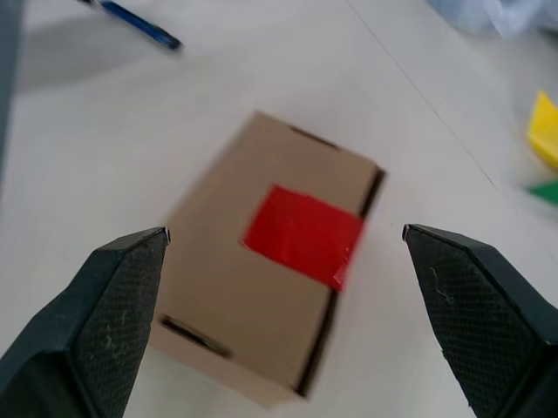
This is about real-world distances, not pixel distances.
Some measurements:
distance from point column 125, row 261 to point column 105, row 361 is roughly 1.9 cm
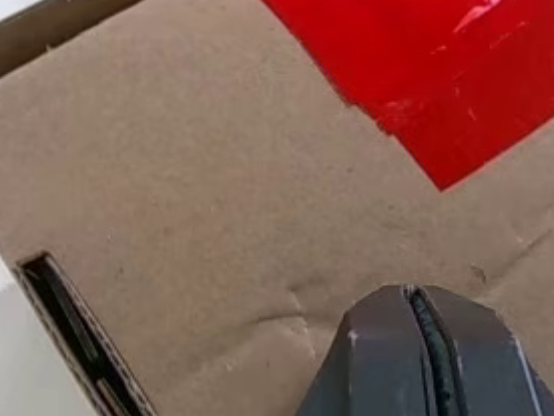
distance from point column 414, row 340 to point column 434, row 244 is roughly 3.5 cm
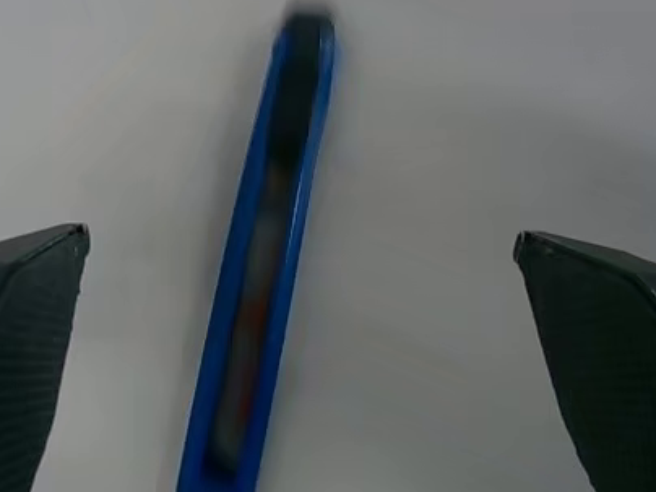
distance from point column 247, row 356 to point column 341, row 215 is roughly 3.9 cm
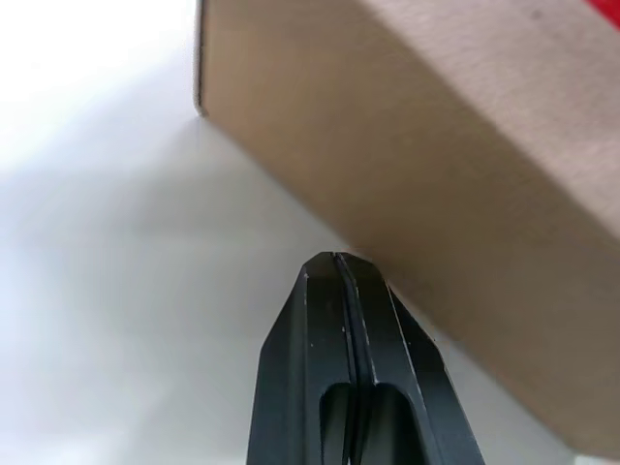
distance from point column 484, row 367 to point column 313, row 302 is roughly 6.1 cm
